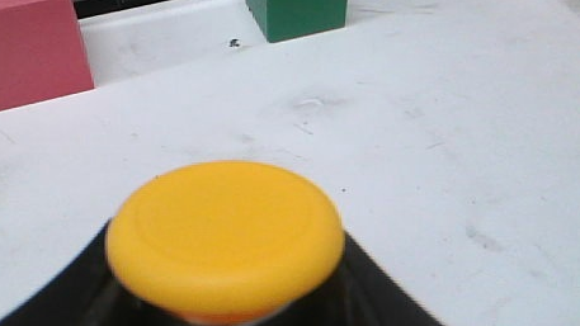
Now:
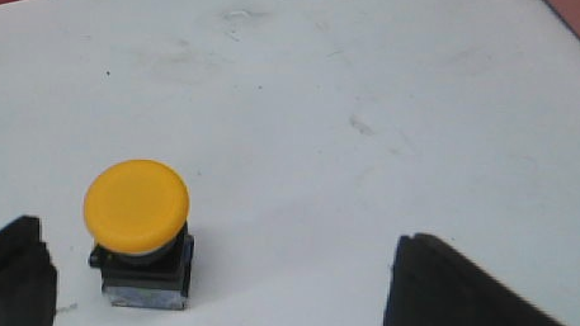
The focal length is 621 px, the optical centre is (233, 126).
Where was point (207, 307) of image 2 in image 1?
out of view
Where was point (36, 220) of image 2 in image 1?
on the gripper
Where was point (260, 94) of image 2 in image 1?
[346, 198]
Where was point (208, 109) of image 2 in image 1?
hidden
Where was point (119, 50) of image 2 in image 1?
[171, 149]
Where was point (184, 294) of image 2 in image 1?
out of view
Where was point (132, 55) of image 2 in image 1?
[186, 154]
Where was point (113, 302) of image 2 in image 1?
out of view
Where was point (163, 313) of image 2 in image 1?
out of view
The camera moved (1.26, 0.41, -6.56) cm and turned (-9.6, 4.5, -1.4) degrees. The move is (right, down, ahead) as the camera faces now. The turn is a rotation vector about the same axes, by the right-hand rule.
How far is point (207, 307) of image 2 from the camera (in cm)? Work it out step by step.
Match in image 1: out of view, so can't triangulate
Estimated depth ≈ 27.7 cm
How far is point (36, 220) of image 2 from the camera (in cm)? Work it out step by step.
Match in image 1: it moves with the camera, so can't triangulate
Estimated depth ≈ 10.9 cm
